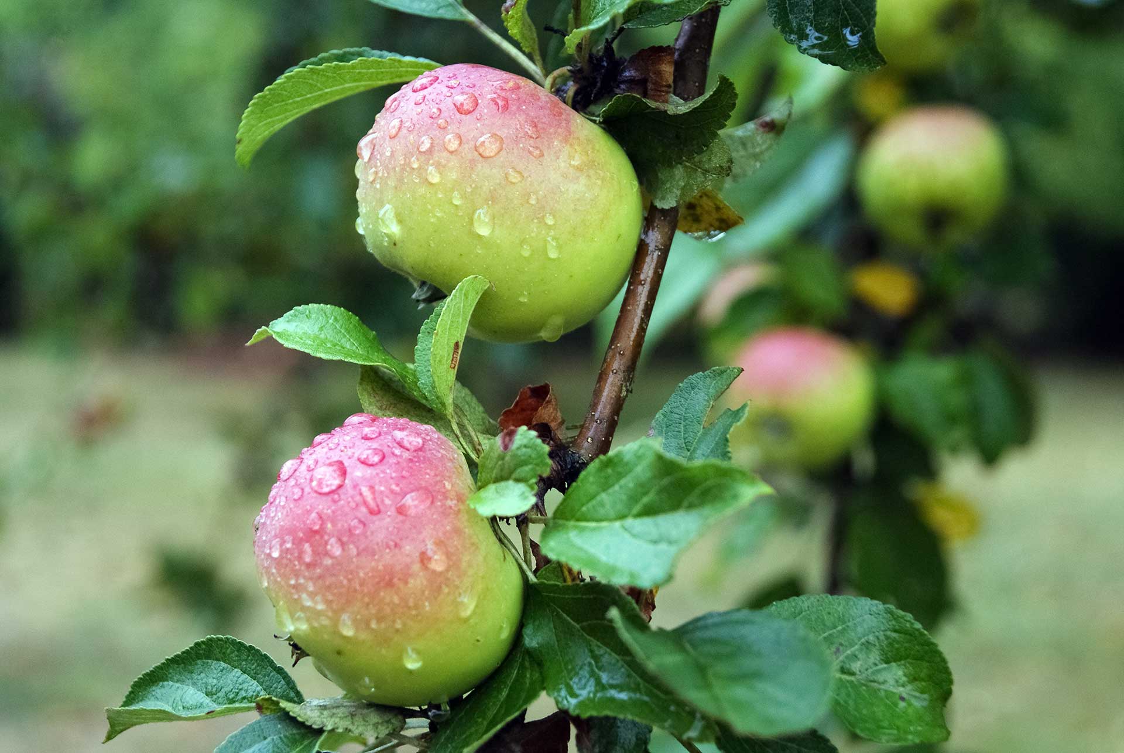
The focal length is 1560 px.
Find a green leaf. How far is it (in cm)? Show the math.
Pixel: (642, 512)
Endpoints: (543, 548), (752, 476)
Apparent size = sqrt((752 - 543)^2 + (548 - 476)^2) = 221 px
Physical size ≈ 4.8 cm
Depth = focal length * physical size / apparent size = 1560 * 4.8 / 221 = 33.9 cm
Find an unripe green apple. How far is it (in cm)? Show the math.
Pixel: (387, 564)
Endpoints: (319, 436), (456, 695)
Apparent size = sqrt((456 - 319)^2 + (695 - 436)^2) = 293 px
Physical size ≈ 6.8 cm
Depth = focal length * physical size / apparent size = 1560 * 6.8 / 293 = 36.2 cm
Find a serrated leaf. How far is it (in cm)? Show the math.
Pixel: (740, 667)
Endpoints: (618, 634), (828, 692)
Apparent size = sqrt((828 - 618)^2 + (692 - 634)^2) = 218 px
Physical size ≈ 4.4 cm
Depth = focal length * physical size / apparent size = 1560 * 4.4 / 218 = 31.5 cm
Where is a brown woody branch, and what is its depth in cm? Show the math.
Pixel: (644, 259)
Endpoints: (590, 458), (708, 9)
Apparent size = sqrt((708 - 590)^2 + (458 - 9)^2) = 464 px
Physical size ≈ 12.4 cm
Depth = focal length * physical size / apparent size = 1560 * 12.4 / 464 = 41.7 cm
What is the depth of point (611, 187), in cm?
40.0
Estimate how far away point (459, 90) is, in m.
0.395
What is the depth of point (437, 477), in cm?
36.9
